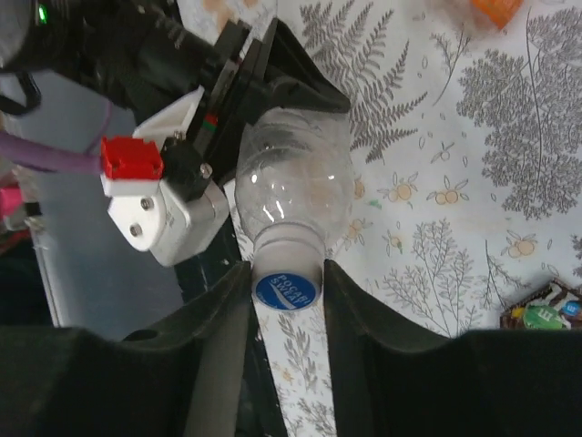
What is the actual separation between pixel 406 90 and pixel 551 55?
93 mm

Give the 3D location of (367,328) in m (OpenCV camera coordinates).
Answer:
(0.017, 0.024, 0.079)

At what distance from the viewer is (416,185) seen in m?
0.29

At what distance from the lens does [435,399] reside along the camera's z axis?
0.04 m

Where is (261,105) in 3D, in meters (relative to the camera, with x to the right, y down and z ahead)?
(-0.014, -0.054, 0.172)

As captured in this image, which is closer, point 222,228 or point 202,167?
point 202,167

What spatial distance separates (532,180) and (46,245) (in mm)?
813

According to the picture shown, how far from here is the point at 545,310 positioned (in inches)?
9.21

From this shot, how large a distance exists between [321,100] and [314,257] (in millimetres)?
127

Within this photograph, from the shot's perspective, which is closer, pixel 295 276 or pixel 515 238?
pixel 295 276

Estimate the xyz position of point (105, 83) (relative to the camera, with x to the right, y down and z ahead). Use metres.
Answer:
(-0.098, -0.071, 0.187)

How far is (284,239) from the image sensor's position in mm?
146

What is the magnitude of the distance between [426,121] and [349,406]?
0.24 meters

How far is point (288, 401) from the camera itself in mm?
394

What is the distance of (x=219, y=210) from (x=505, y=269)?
21.8 cm

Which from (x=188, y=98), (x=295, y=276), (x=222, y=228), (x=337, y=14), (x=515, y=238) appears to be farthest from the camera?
(x=222, y=228)

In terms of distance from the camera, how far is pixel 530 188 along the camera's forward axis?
24.4 cm

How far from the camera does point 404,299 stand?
0.30 meters

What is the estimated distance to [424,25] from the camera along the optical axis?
0.27 meters

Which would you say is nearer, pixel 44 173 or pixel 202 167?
pixel 202 167

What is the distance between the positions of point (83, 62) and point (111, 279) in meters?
0.47

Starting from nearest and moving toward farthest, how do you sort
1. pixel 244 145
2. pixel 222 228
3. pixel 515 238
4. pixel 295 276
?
1. pixel 295 276
2. pixel 244 145
3. pixel 515 238
4. pixel 222 228

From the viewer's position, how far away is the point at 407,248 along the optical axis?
298 millimetres
